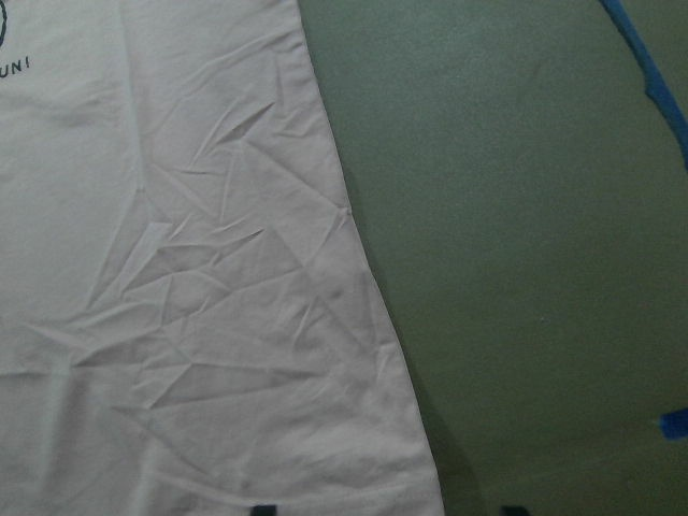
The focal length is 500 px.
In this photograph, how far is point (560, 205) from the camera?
0.233 metres

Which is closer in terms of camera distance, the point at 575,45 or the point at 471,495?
the point at 471,495

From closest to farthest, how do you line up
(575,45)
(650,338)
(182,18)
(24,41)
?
(650,338) → (575,45) → (182,18) → (24,41)

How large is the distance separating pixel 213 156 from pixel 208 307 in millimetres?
87

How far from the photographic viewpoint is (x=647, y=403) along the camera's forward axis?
206 millimetres

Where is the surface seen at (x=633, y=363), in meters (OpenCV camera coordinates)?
(0.122, 0.046, 0.211)

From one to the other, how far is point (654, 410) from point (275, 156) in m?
0.216

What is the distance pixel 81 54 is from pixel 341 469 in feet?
0.998

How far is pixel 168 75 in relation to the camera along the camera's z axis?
1.001ft

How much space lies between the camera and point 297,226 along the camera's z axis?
0.261m

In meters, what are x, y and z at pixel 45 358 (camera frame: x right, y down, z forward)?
(-0.167, 0.057, 0.277)

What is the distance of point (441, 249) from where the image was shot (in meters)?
0.242

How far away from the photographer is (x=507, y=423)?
0.216 metres

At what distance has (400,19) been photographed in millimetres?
278

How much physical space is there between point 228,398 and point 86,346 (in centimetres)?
9.0

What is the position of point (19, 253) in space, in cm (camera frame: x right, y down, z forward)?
(-19.5, -0.2, 29.8)

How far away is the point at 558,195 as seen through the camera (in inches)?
9.24

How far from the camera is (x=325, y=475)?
227mm

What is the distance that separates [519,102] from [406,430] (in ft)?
0.554

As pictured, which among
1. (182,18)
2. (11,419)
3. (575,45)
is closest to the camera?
(575,45)

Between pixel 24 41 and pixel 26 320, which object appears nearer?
pixel 26 320

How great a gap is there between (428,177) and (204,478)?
0.184 metres
